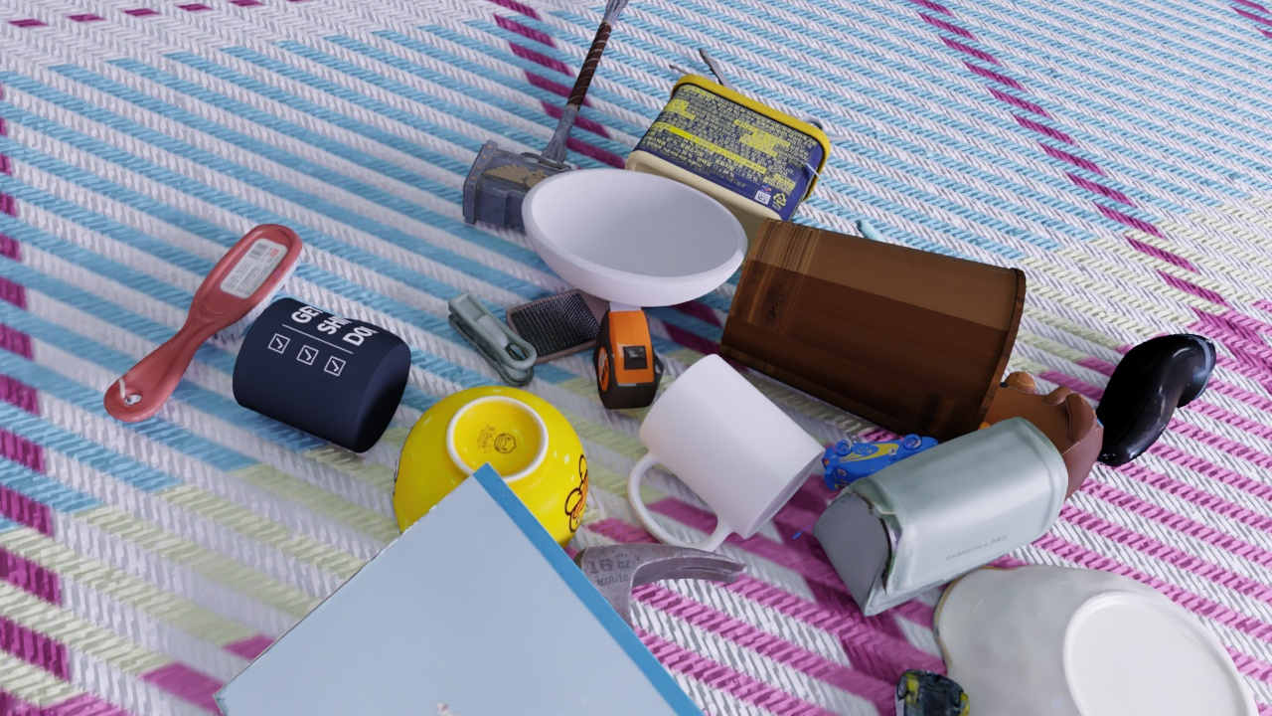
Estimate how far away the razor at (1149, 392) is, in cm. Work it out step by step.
Edges: (1212, 343), (1098, 461)
Real size across the view ≈ 12.0 cm
Size in the image = √((1212 - 1098)² + (461 - 343)²) = 164 px
Focal length ≈ 910 px
Depth = focal length · real size / size in the image = 910 · 12.0 / 164 = 66.6 cm
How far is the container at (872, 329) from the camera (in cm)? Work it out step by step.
Edges: (729, 308), (1007, 364)
Real size across the view ≈ 19.2 cm
Size in the image = √((1007 - 729)² + (364 - 308)²) = 284 px
Depth = focal length · real size / size in the image = 910 · 19.2 / 284 = 61.5 cm
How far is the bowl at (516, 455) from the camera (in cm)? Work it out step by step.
Edges: (395, 470), (588, 470)
Real size across the view ≈ 11.3 cm
Size in the image = 588 - 395 = 193 px
Depth = focal length · real size / size in the image = 910 · 11.3 / 193 = 53.3 cm
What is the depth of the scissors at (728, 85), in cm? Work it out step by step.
Edges: (672, 63), (847, 141)
Real size across the view ≈ 17.3 cm
Size in the image = √((847 - 672)² + (141 - 63)²) = 192 px
Depth = focal length · real size / size in the image = 910 · 17.3 / 192 = 82.0 cm
